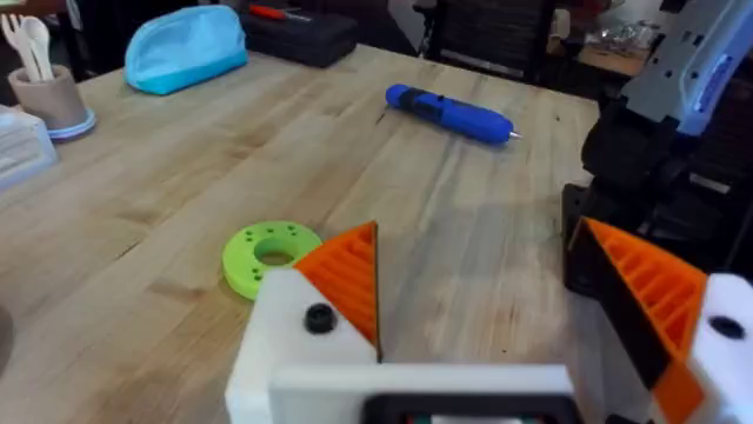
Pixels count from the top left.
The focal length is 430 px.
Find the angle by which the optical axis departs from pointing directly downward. 53°
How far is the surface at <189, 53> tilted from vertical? 34°
